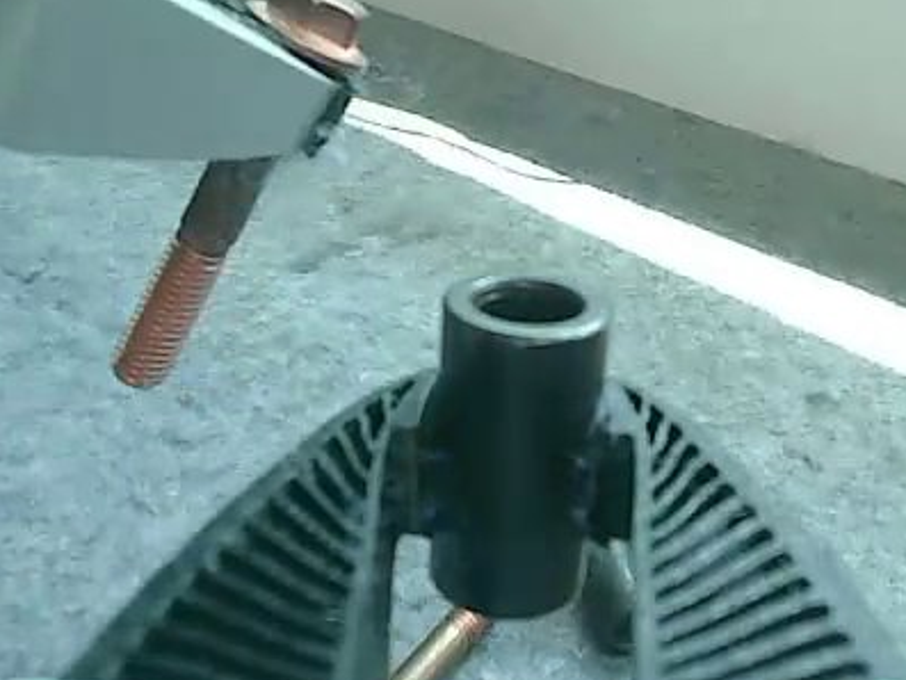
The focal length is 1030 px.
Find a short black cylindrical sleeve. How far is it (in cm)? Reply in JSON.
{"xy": [528, 352], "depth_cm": 10.5}
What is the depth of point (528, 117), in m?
0.511
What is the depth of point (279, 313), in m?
0.357
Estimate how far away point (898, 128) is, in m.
0.478
